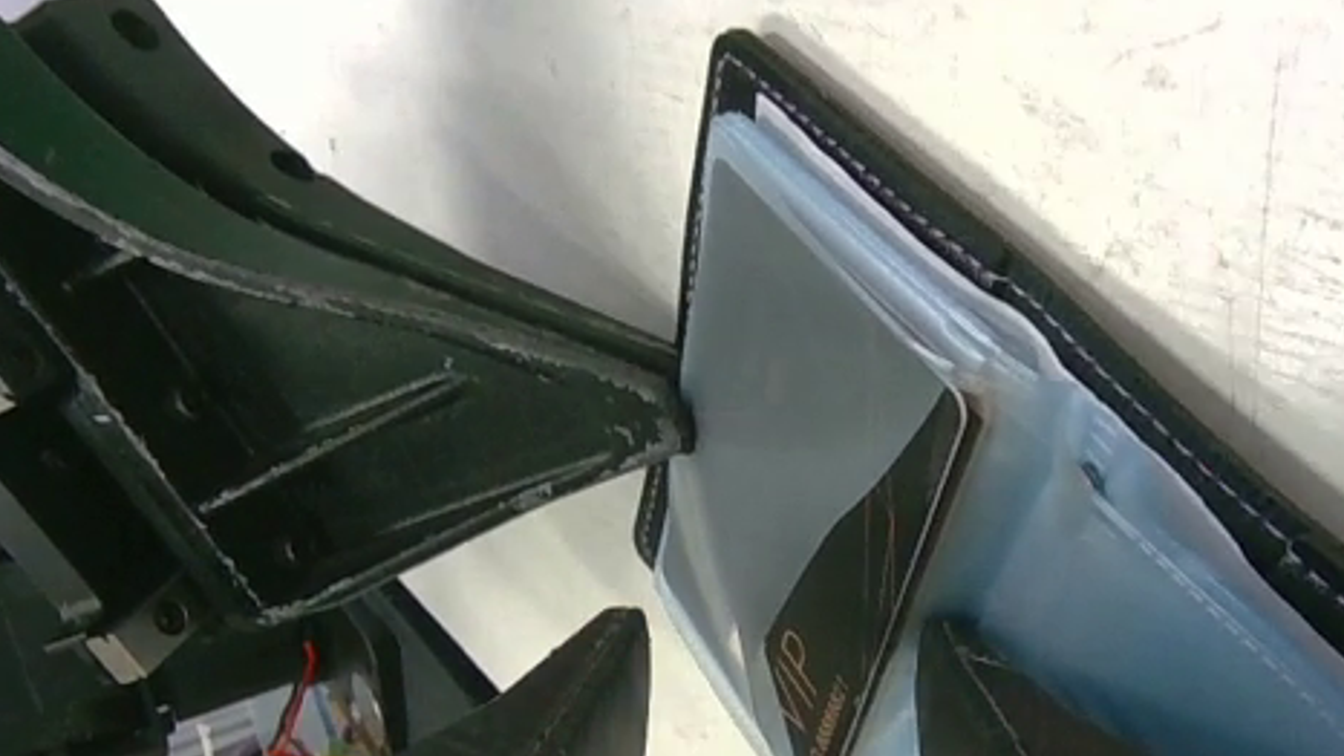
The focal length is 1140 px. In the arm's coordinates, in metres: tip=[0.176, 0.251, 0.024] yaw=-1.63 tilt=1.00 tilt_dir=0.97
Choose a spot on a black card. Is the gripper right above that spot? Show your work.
Black card: at (832, 633)
Spot straight below the gripper: (841, 612)
Gap right in the picture ≈ -0.003 m
Gap up in the picture ≈ -0.004 m
Picture right, in the arm's axes = (cos(yaw), sin(yaw)) = (cos(-1.63), sin(-1.63)) = (-0.059, -0.998)
Picture up, in the arm's axes = (-sin(yaw), cos(yaw)) = (0.998, -0.059)
Move = gap right * picture right + gap up * picture up = -0.003 * (-0.059, -0.998) + (-0.004) * (0.998, -0.059) = (-0.004, 0.003) m
Goal = tip + move = (0.176, 0.251) + (-0.004, 0.003) = (0.172, 0.254) m
Length of the move = sqrt((-0.004)^2 + 0.003^2) = 0.005 m
Lined up (within 0.02 m)? 0.005 < 0.02, so yes
